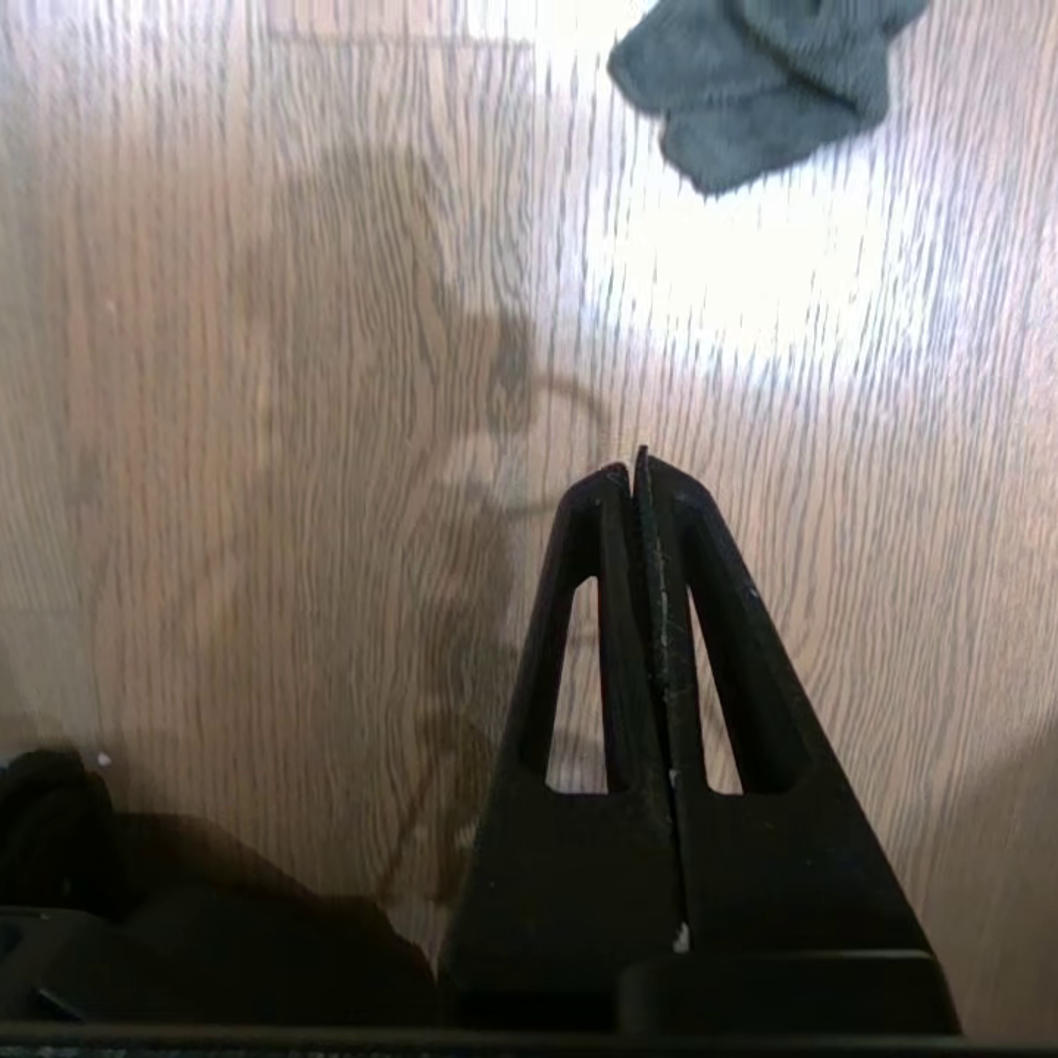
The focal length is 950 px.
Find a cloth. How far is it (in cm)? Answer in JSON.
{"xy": [753, 74], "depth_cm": 42.9}
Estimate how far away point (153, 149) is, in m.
0.464
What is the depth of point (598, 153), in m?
0.461
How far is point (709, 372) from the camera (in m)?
0.488
